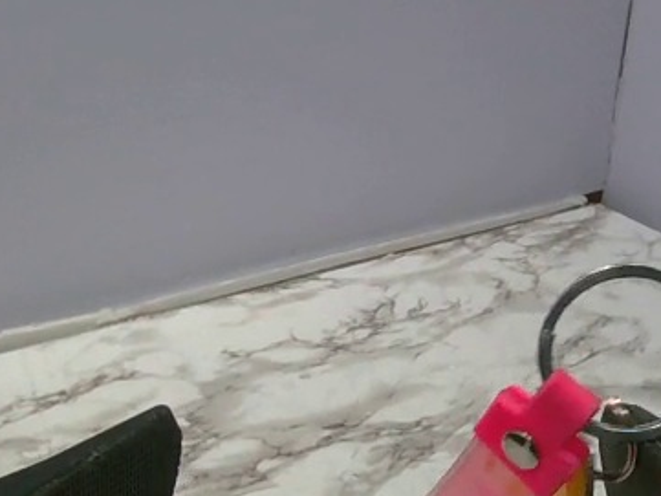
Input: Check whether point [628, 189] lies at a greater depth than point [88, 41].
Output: yes
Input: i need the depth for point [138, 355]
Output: 21.4 inches
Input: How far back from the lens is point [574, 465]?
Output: 4.5 inches
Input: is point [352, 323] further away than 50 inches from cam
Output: no
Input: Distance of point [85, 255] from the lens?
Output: 23.7 inches
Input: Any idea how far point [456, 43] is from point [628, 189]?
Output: 11.2 inches
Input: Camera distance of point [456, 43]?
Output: 26.7 inches
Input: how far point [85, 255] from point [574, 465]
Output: 21.3 inches
